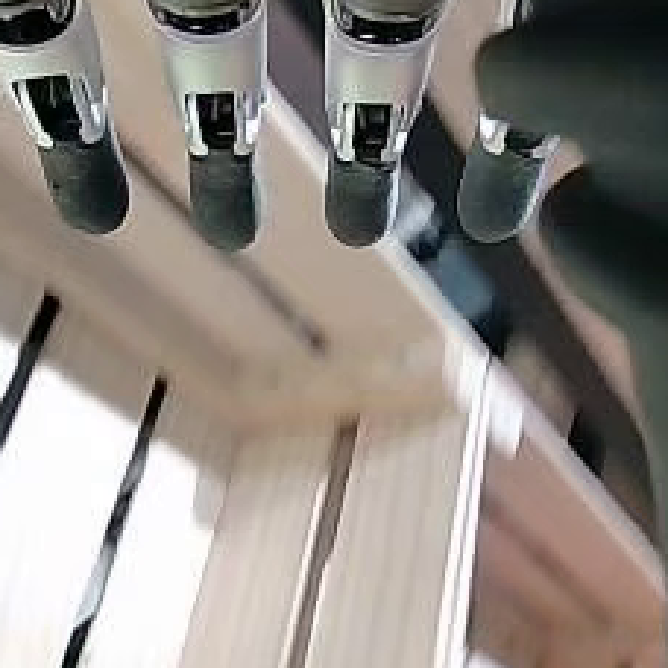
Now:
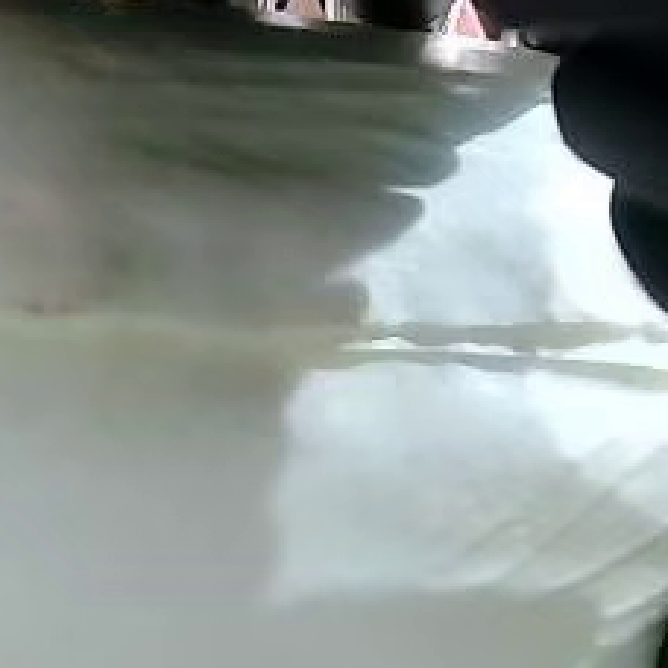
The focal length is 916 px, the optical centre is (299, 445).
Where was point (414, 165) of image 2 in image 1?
out of view
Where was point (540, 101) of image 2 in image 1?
out of view
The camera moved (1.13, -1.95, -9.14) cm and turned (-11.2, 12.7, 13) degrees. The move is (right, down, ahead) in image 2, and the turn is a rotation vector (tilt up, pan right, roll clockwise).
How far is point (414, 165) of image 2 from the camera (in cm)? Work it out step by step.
Same point in image 1: out of view, so can't triangulate
Depth by eye ≈ 9.2 cm
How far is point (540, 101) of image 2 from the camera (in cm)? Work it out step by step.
Same point in image 1: out of view, so can't triangulate
Depth by eye ≈ 9.4 cm
